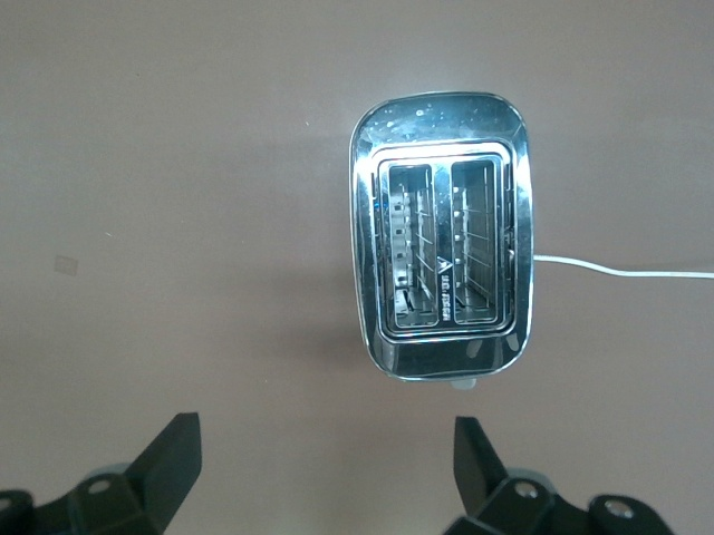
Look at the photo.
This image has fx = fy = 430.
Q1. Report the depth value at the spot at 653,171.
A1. 21.0 inches

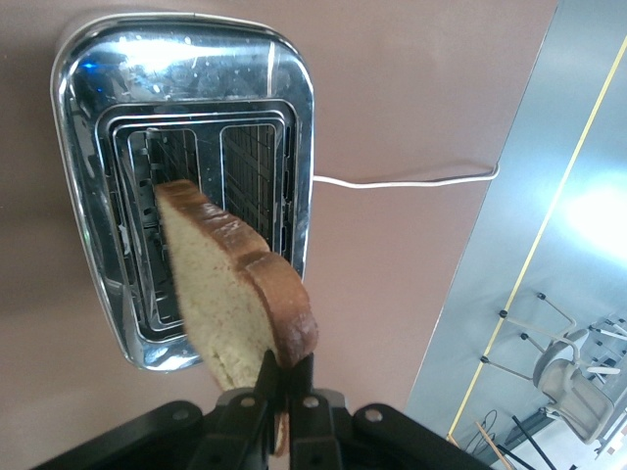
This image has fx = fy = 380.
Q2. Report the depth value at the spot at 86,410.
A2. 19.4 inches

